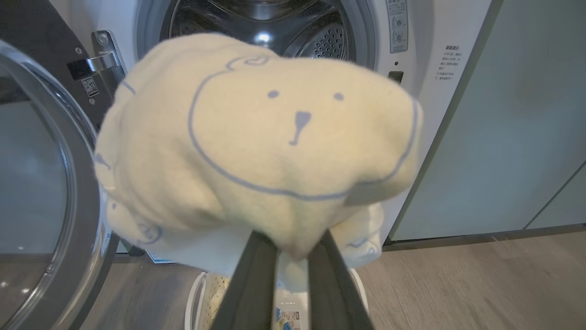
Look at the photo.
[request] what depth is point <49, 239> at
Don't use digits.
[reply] Ten inches.
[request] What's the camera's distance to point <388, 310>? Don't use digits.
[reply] Twenty inches.
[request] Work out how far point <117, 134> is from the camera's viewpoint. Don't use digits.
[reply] Four inches.
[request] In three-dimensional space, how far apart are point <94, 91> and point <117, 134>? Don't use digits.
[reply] Ten inches.
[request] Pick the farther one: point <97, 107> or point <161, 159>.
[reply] Point <97, 107>.
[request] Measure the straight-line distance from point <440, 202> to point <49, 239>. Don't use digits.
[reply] Twenty-six inches.
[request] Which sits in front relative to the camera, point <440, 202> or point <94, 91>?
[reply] Point <94, 91>.
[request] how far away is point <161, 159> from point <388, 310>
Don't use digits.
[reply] Twenty-five inches.
